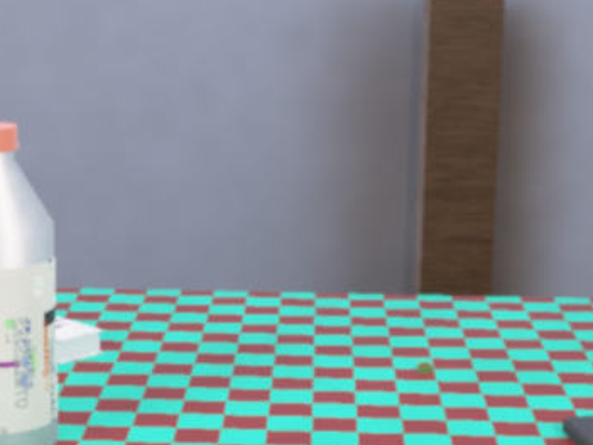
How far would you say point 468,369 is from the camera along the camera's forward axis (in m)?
1.09

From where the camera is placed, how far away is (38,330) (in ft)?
2.95

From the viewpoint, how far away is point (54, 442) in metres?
0.93

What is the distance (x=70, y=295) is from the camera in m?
1.28

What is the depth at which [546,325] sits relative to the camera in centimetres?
121.0

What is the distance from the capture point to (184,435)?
94.5 cm

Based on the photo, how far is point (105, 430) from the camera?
0.95 meters
